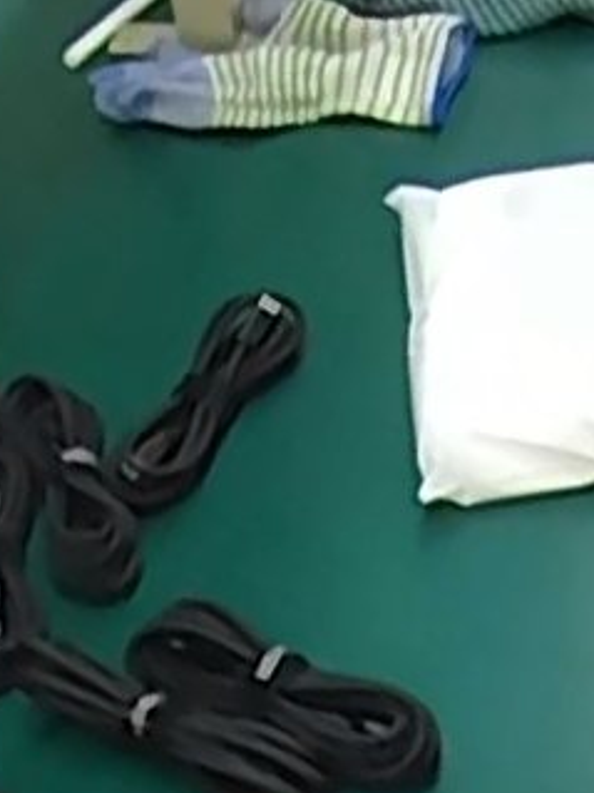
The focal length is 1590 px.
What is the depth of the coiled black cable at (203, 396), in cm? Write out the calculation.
Edge pixels: (289, 299), (124, 500)
Actual span: about 10.0 cm
Span in pixels = sqrt((289 - 124)^2 + (500 - 299)^2) = 260 px
Distance = focal length * actual span / span in pixels = 1590 * 10.0 / 260 = 61.2 cm
